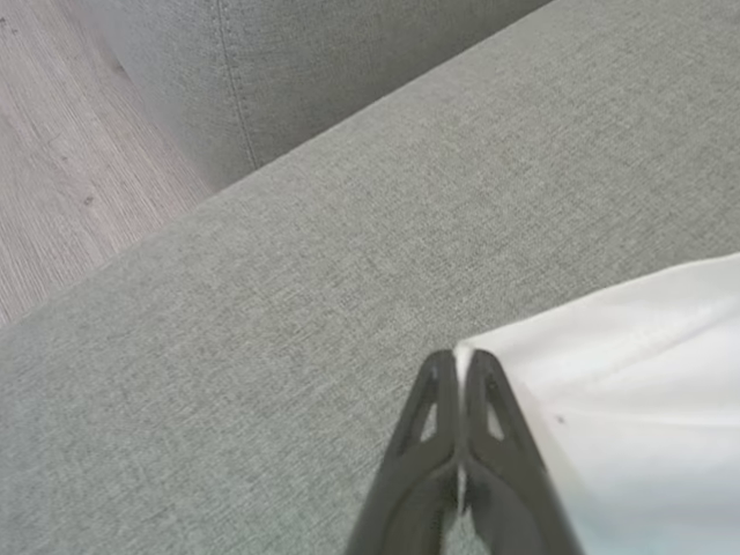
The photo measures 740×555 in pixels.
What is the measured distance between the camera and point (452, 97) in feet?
0.716

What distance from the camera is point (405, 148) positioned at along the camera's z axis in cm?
21.0

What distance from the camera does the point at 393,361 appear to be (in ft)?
0.544

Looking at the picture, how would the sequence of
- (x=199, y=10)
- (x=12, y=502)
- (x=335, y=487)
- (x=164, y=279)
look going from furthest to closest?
(x=199, y=10), (x=164, y=279), (x=12, y=502), (x=335, y=487)

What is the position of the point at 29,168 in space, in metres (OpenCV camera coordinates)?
(-0.397, -0.127, 0.735)

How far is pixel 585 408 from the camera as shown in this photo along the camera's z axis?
0.455 ft

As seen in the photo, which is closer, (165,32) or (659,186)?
(659,186)

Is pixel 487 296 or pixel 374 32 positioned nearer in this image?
pixel 487 296

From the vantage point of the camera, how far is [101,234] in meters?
0.688

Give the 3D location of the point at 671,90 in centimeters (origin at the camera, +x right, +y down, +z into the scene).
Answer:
(10.9, -6.8, 19.4)

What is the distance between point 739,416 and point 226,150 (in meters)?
0.335

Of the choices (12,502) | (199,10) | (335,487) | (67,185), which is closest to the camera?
(335,487)

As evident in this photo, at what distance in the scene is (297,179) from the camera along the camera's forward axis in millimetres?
215

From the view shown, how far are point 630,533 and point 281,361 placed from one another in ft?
0.357

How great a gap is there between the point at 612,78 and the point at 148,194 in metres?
0.592

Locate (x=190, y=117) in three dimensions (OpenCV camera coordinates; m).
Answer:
(-0.108, -0.098, 0.374)

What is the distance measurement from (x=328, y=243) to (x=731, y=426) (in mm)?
133

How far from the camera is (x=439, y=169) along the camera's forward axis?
0.656ft

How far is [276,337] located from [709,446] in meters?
0.127

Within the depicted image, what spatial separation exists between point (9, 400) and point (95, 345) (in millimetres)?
31

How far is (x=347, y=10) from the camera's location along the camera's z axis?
339 millimetres

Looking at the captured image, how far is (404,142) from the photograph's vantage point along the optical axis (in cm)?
21.1

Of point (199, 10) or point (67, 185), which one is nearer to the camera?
point (199, 10)
